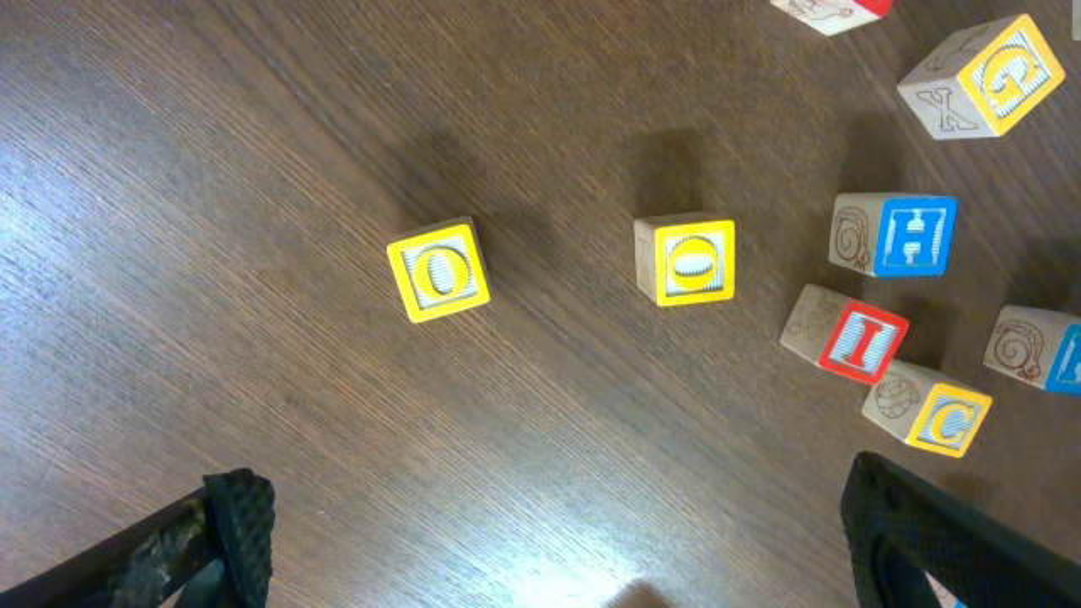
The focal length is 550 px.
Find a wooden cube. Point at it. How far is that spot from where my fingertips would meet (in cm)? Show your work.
Where the fingertips would meet: at (535, 499), depth ≈ 9.5 cm
Wooden cube: at (988, 75), depth ≈ 19.4 cm
Ahead = object depth - fingertip depth = 19.4 - 9.5 = 9.9 cm
Right of the fingertips ≈ 16.2 cm
Down from the fingertips ≈ -11.6 cm
Total distance = sqrt(ahead^2 + right^2 + down^2) = sqrt(9.9^2 + 16.2^2 + (-11.6)^2) = 22.2 cm
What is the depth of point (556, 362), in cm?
24.3
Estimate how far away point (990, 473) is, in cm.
27.8
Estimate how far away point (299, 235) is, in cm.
22.0
